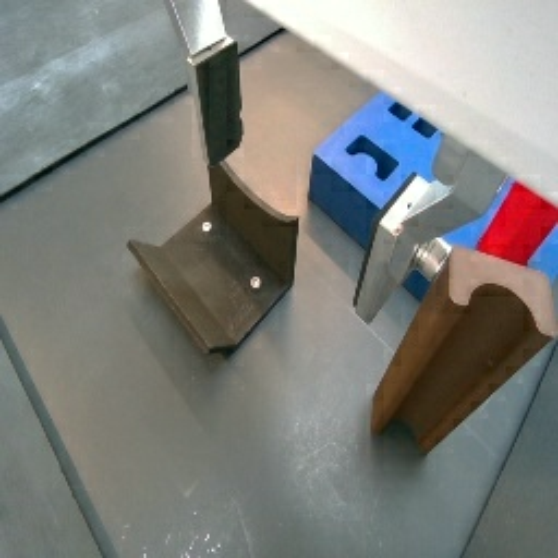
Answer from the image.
The offset in depth of pixel (293,354) relative to the arch seen at (463,343) is 11.5 centimeters.
The offset in depth of pixel (312,59) relative to pixel (249,476) is 27.1 centimeters.
The offset in depth of pixel (40,31) relative to pixel (147,441) is 12.9 centimeters.
